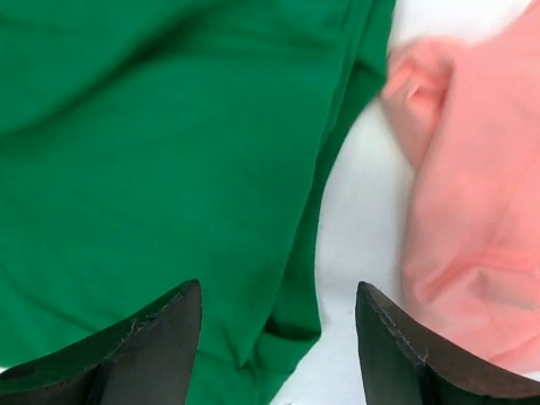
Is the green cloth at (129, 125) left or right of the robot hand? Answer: left
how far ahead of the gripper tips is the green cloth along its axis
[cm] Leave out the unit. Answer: 6
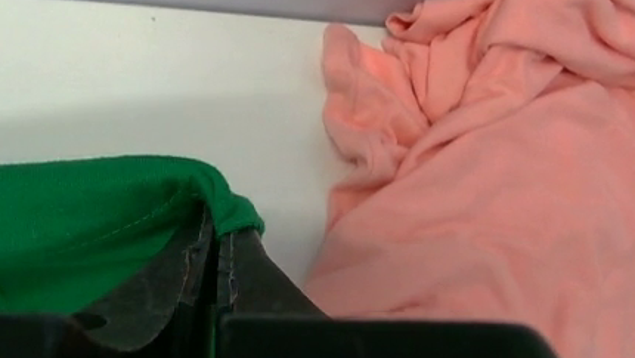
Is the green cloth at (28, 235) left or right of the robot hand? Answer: left
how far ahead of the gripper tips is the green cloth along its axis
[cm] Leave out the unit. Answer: 2
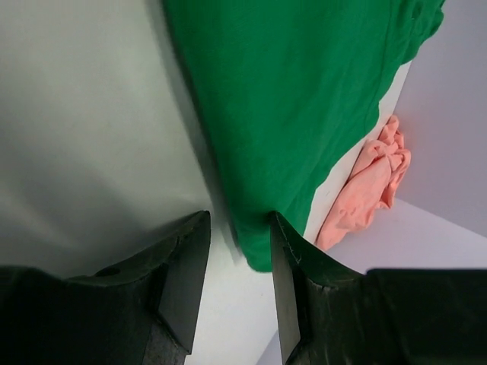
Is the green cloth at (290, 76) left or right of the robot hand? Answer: right
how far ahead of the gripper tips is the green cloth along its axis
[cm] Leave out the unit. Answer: 2
